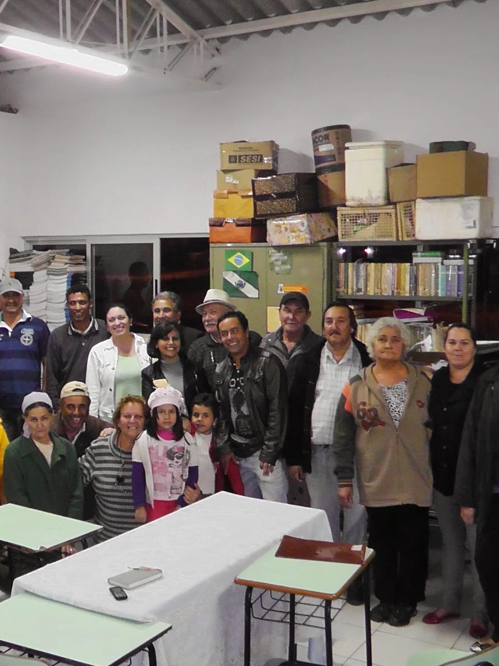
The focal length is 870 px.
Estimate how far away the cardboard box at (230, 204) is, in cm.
685.5
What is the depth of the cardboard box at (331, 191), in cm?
645.7
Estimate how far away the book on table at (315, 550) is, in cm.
335.5
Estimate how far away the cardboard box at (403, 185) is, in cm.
603.9
